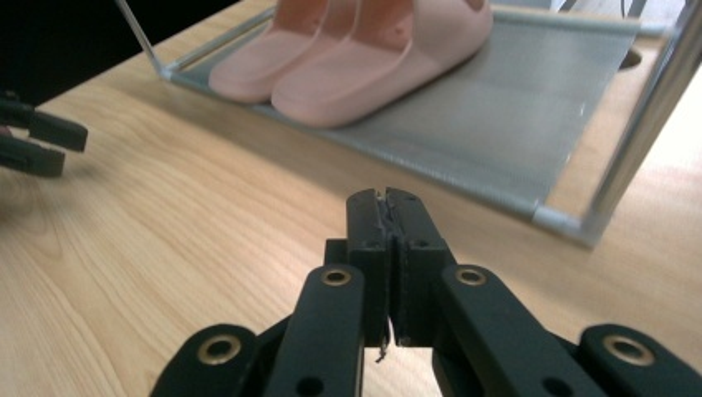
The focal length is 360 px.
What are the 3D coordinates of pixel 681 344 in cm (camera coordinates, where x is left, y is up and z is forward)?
(-15.1, -6.6, 16.3)

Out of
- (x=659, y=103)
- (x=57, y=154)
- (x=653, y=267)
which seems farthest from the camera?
(x=57, y=154)

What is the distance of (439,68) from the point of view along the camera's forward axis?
324 mm

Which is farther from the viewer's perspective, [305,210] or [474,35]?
[474,35]

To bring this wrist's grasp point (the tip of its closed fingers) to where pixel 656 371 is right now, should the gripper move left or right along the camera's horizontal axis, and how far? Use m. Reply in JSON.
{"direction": "right", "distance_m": 0.035}

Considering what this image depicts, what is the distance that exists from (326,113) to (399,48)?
0.357ft

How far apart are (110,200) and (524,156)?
0.332m

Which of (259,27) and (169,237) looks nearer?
(169,237)

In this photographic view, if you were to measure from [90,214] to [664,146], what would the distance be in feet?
1.424

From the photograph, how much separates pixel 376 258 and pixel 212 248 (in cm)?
19.8

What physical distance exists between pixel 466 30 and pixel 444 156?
144 mm

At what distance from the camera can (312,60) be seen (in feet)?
1.126

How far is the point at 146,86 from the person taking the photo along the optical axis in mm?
442

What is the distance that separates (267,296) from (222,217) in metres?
0.082

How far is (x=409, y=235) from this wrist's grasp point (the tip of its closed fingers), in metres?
0.029

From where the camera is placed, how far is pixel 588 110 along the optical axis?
0.897 feet

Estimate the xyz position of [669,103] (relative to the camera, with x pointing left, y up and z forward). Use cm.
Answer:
(-12.0, 3.6, 13.4)

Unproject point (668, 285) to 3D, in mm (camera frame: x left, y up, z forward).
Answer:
(-162, -44, 181)

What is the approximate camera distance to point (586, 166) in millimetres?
238

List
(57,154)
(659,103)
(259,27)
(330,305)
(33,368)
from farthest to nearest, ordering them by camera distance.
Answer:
(259,27)
(57,154)
(33,368)
(659,103)
(330,305)

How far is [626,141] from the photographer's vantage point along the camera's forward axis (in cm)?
15.3

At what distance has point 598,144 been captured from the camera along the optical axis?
0.250 metres

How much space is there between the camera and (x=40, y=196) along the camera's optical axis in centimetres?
32.5

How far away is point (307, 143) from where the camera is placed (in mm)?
310

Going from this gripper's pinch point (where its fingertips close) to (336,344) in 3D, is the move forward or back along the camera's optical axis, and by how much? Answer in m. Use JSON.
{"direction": "back", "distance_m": 0.058}

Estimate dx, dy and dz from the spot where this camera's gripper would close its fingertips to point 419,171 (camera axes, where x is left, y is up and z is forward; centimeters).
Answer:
(-4.1, 2.8, 14.6)

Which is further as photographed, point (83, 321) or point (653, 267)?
point (83, 321)
